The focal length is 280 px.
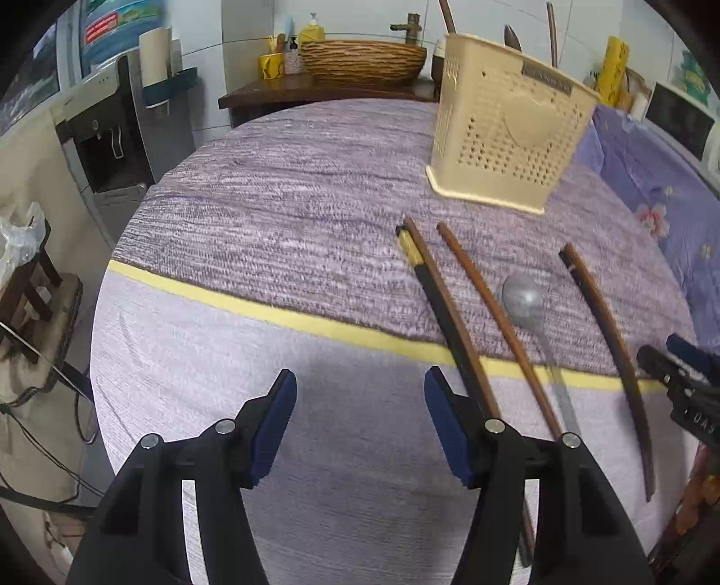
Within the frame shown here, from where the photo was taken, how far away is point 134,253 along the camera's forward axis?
0.585 feet

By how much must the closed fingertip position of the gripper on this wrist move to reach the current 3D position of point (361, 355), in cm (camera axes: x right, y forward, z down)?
(0.1, 1.2, -0.7)

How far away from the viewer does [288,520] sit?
9.1cm

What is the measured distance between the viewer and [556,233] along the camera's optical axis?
0.225m

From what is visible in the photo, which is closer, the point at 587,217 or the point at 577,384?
the point at 577,384

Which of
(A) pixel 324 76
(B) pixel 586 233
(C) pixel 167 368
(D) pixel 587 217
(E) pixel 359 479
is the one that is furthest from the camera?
(A) pixel 324 76

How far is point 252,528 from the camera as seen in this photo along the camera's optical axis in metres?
0.086

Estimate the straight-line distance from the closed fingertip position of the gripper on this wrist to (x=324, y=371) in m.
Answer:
0.019

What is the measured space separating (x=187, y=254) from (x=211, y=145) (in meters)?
0.235

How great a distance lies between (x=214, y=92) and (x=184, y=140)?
0.192m

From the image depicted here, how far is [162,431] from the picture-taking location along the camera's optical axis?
4.18 inches

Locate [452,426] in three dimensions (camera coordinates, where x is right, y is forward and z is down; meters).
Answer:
(0.030, 0.081, 0.041)

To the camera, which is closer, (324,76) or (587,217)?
(587,217)

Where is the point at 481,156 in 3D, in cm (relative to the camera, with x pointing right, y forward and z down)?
(10.6, 20.2, -12.8)

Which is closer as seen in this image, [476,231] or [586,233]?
[476,231]

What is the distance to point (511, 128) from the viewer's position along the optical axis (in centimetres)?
17.1

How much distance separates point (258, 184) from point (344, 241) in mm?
116

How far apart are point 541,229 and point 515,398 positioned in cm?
18.3

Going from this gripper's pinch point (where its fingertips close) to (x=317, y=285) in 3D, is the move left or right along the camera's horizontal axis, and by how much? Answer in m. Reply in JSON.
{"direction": "left", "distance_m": 0.026}

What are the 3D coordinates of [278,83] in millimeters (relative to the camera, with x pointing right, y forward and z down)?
(-256, 628, -677)

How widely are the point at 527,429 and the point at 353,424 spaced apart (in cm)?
9.6

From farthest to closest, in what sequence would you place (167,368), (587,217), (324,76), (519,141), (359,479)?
(324,76) → (587,217) → (519,141) → (167,368) → (359,479)

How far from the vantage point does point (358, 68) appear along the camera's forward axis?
0.531 m

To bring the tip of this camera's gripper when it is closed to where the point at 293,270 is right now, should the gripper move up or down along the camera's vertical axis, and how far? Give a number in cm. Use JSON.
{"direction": "up", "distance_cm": 5.5}

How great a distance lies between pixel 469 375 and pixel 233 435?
0.118m

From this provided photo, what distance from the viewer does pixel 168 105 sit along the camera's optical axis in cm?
46.4

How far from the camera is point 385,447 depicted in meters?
0.115
